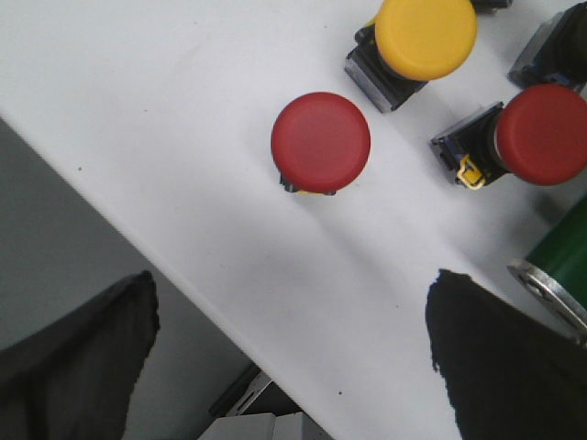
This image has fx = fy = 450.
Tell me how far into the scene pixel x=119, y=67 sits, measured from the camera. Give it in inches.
It's roughly 9.4 in from the lens.

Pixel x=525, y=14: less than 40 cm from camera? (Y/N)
Y

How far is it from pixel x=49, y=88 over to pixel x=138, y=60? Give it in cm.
Close to 4.8 cm.

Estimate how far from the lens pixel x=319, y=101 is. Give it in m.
It's roughly 0.169 m from the lens.

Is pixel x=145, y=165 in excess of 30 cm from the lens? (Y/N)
N

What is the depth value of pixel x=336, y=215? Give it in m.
Roughly 0.244 m.

